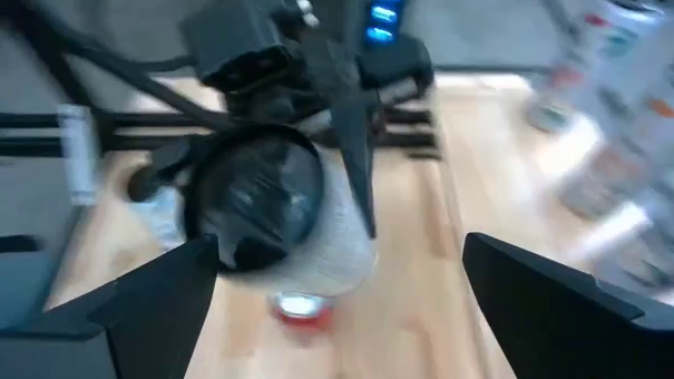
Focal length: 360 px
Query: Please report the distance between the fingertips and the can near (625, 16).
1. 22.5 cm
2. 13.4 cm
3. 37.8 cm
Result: 3
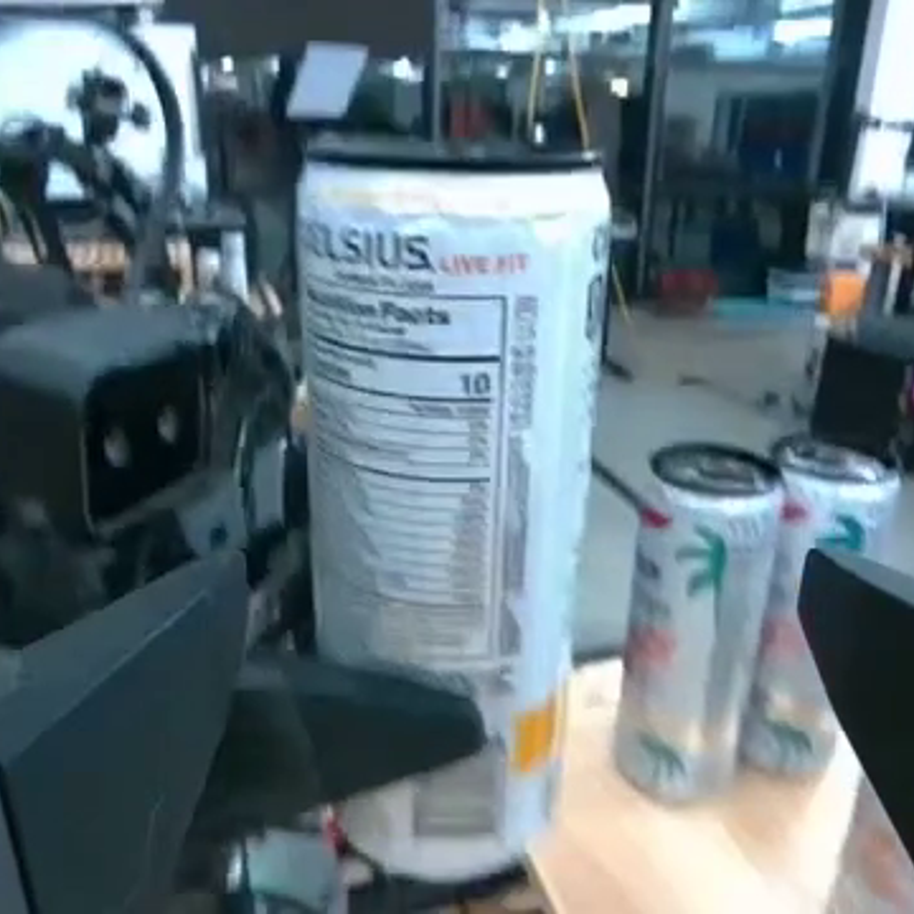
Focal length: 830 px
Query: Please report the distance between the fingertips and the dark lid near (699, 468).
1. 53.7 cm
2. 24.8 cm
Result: 2
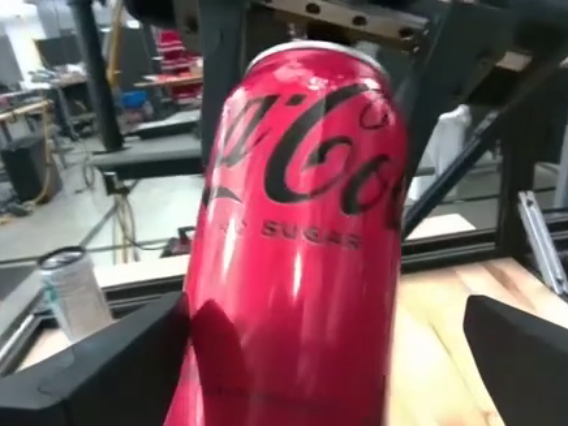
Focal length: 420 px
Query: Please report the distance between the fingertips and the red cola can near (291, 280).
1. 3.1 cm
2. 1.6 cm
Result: 2
